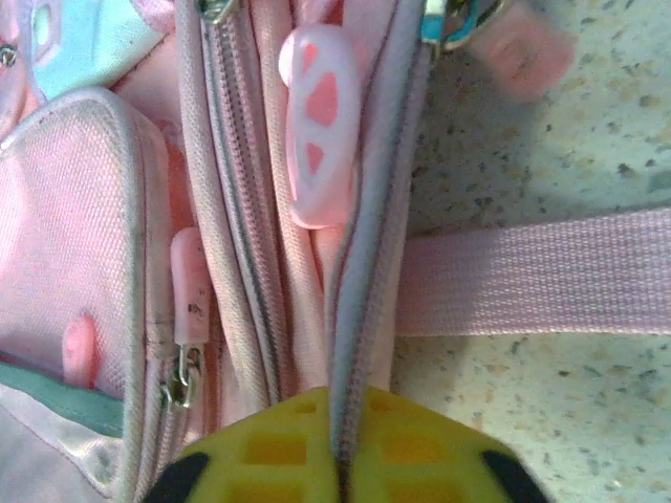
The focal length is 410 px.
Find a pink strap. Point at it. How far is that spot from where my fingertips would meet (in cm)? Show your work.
Where the fingertips would meet: at (343, 408), depth ≈ 9.3 cm
Pink strap: at (535, 285), depth ≈ 9.3 cm
Ahead = object depth - fingertip depth = 9.3 - 9.3 = 0.0 cm
Right of the fingertips ≈ 4.4 cm
Down from the fingertips ≈ -2.8 cm
Total distance = √(ahead² + right² + down²) = √(0.0² + 4.4² + (-2.8)²) = 5.2 cm
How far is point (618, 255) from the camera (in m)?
0.083
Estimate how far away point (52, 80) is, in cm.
14.9
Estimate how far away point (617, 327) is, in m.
0.084
